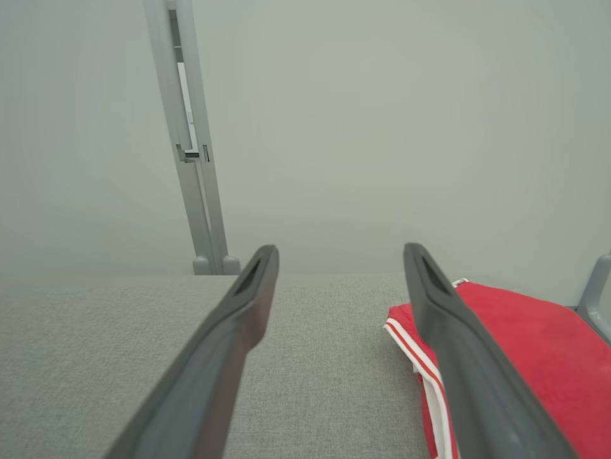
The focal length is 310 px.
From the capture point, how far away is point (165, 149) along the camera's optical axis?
682 millimetres

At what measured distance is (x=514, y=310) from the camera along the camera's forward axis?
0.278 m

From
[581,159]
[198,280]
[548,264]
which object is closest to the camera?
[198,280]

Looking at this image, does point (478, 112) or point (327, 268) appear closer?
point (478, 112)

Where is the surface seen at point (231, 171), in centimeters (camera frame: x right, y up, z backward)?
(-15.7, 12.6, -68.9)

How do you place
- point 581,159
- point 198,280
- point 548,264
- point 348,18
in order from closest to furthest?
point 198,280 < point 348,18 < point 581,159 < point 548,264

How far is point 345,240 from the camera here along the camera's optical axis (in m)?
0.740

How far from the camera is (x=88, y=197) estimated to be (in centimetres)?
73.5

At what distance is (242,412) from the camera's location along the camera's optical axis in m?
0.260

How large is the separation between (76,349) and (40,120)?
58.1cm

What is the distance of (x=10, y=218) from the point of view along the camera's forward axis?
767 mm

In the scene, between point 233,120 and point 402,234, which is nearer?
point 233,120

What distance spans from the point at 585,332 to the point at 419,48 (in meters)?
0.532

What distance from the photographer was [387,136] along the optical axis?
2.094ft

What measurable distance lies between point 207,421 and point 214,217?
705 mm

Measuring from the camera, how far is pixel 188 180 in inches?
27.85

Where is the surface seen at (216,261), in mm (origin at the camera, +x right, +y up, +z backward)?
(-216, -77, -788)

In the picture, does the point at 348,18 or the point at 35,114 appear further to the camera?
the point at 35,114

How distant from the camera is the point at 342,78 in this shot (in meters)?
0.600

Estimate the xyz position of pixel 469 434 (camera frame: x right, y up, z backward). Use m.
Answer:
(0.032, -0.040, -0.059)

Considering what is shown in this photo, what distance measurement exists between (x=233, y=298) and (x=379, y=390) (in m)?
0.240

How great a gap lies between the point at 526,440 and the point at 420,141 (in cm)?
66.0

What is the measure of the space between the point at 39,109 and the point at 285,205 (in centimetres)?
53.9
